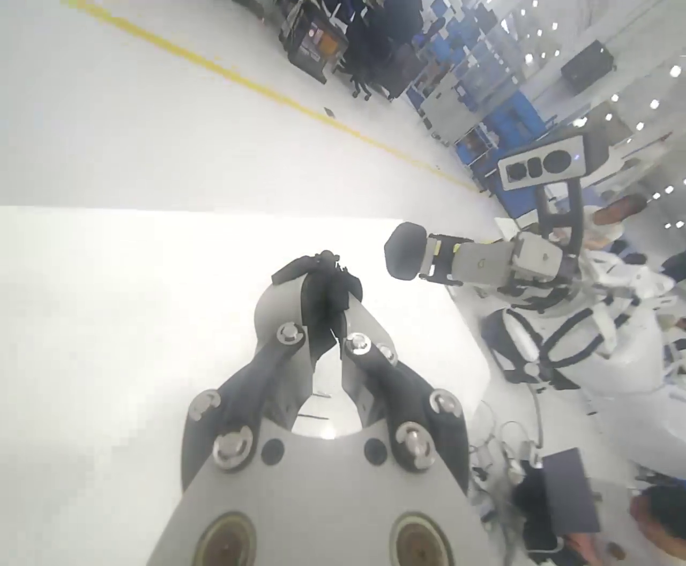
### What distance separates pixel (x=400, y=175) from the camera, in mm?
Close to 2845 mm.

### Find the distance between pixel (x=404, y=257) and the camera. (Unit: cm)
25.0 cm or so.

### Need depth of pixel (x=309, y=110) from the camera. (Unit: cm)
211.1 cm.

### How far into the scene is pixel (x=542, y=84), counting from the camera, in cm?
436.1 cm, roughly.

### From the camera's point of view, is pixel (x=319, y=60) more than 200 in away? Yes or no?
No.

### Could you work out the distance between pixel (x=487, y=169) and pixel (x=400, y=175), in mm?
About 3633 mm.

